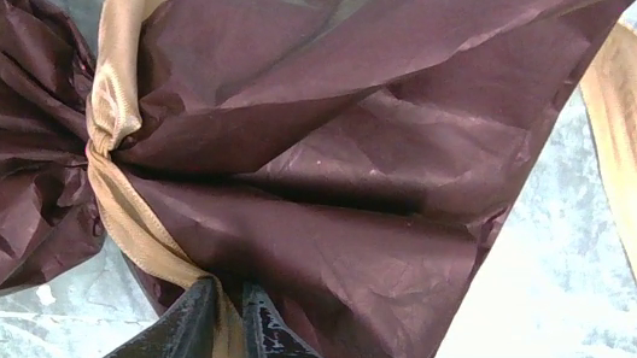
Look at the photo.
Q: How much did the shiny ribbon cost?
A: The photo can't tell us what the ribbon cost.
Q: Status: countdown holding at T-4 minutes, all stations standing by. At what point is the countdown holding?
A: T-4 minutes
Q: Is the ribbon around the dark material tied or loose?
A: Tied in a knot
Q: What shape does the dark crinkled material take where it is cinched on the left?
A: It bunches into a narrow waist and fans out on both sides, like a bow.
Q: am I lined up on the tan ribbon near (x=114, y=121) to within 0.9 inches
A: No
